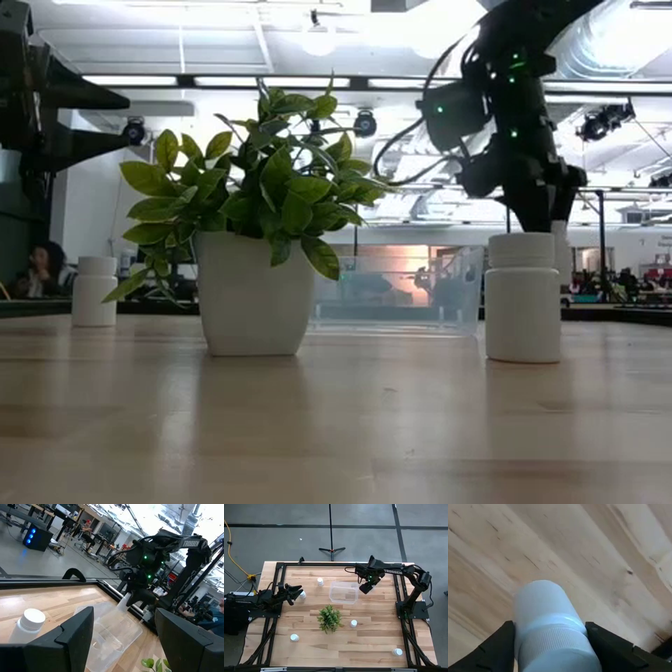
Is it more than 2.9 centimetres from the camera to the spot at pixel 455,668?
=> Yes.
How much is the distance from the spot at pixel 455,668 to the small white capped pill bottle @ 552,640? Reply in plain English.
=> The 3D distance between the spot at pixel 455,668 and the small white capped pill bottle @ 552,640 comes to 3.7 centimetres.
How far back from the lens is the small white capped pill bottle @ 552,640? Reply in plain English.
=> As far as I can tell, the small white capped pill bottle @ 552,640 is 7.5 centimetres from the camera.
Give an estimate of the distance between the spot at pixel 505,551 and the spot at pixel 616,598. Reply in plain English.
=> Between the spot at pixel 505,551 and the spot at pixel 616,598, the distance is 13.1 centimetres.
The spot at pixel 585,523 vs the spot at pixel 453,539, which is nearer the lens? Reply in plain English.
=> In this photo, of the spot at pixel 585,523 and the spot at pixel 453,539, the one closer to the camera is the spot at pixel 453,539.
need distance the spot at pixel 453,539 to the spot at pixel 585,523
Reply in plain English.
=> Measured in 3D, the distance from the spot at pixel 453,539 to the spot at pixel 585,523 is 11.6 centimetres.
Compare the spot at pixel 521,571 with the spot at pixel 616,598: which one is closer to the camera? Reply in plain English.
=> Weighing the spot at pixel 521,571 against the spot at pixel 616,598 for camera distance, the nearer is the spot at pixel 521,571.
